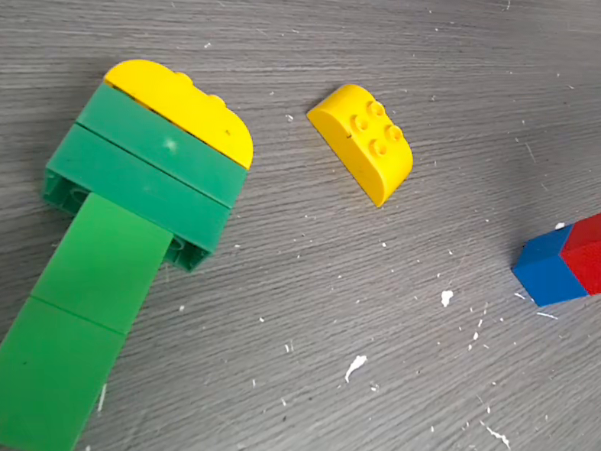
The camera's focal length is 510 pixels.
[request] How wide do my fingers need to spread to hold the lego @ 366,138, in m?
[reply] about 0.036 m
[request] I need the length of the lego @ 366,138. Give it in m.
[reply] about 0.059 m
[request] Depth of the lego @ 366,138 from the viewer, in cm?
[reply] about 27.4 cm
